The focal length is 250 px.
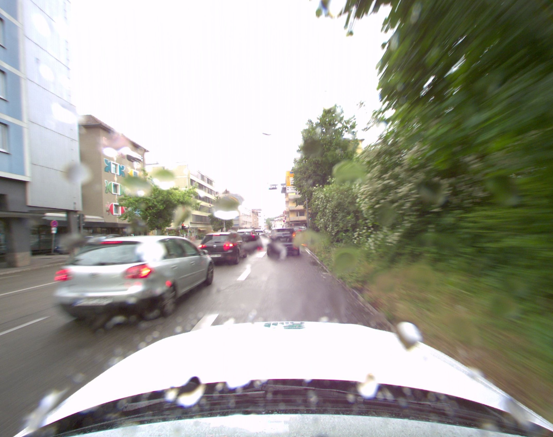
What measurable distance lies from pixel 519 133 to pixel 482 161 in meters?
0.33

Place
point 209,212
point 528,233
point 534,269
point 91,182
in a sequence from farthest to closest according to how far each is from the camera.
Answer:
point 209,212 → point 91,182 → point 528,233 → point 534,269

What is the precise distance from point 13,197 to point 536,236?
2003cm

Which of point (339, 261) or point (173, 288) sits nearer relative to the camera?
point (173, 288)

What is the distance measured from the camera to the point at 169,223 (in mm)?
31451

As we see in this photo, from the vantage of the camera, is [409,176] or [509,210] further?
[409,176]

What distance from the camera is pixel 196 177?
222 ft

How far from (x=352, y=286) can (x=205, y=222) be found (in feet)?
234

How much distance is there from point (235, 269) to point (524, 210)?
8351mm

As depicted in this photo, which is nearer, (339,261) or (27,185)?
(339,261)

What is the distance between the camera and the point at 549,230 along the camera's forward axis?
88.1 inches

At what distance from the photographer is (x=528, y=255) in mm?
2294

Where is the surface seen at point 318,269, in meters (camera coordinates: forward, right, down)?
(8.73, 1.50, 1.81)

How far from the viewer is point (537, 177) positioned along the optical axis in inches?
89.6

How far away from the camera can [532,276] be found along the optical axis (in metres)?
2.28

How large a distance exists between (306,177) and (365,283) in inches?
423

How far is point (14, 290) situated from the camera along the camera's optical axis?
7.22 m

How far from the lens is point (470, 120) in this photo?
204 centimetres

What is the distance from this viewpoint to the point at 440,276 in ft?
12.9

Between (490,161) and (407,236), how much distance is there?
431 centimetres

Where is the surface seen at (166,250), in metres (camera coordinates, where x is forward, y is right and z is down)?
(4.16, -1.82, 0.53)

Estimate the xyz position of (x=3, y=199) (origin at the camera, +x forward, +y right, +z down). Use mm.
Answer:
(13302, -14222, -960)

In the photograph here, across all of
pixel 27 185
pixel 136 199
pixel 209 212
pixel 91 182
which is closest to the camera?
pixel 27 185
